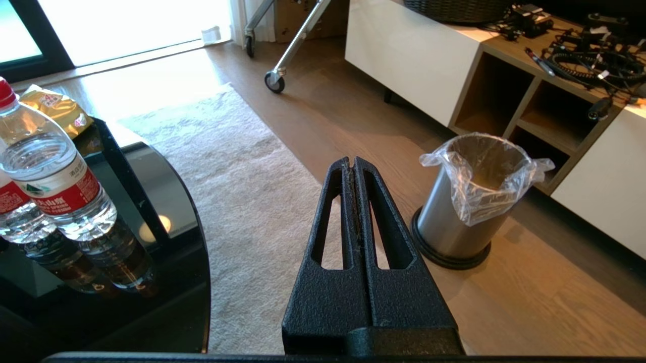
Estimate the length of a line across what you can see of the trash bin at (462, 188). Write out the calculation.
True span ≈ 24.6 cm
Opposite edges: (420, 157), (504, 220)
Span in the image = √((504 - 420)² + (220 - 157)²) = 105 px
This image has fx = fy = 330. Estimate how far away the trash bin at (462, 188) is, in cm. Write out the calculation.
Distance from the camera = focal length × true span / span in the image = 330 × 24.6 / 105 = 77.3 cm
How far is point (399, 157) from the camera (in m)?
1.23
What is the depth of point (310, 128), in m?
1.33
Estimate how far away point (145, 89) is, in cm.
146.9
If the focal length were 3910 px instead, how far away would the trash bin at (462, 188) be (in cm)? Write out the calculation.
Distance from the camera = focal length × true span / span in the image = 3910 × 24.6 / 105 = 916.1 cm
